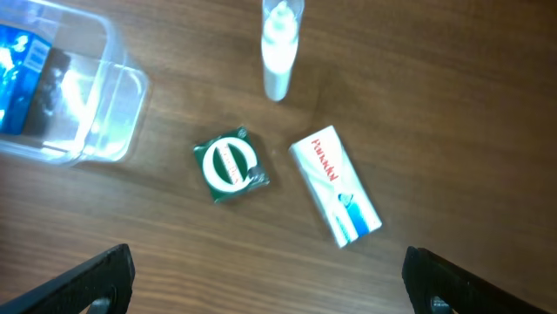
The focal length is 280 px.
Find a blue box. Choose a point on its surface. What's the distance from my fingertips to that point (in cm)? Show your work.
Where the fingertips would meet: at (275, 259), depth ≈ 9.5 cm
Blue box: at (23, 48), depth ≈ 29.6 cm
Ahead = object depth - fingertip depth = 29.6 - 9.5 = 20.1 cm
Right of the fingertips ≈ -26.6 cm
Down from the fingertips ≈ -14.8 cm
Total distance = √(ahead² + right² + down²) = √(20.1² + (-26.6)² + (-14.8)²) = 36.5 cm
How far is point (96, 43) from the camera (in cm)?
33.3
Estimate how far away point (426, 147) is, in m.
0.34
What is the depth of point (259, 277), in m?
0.31
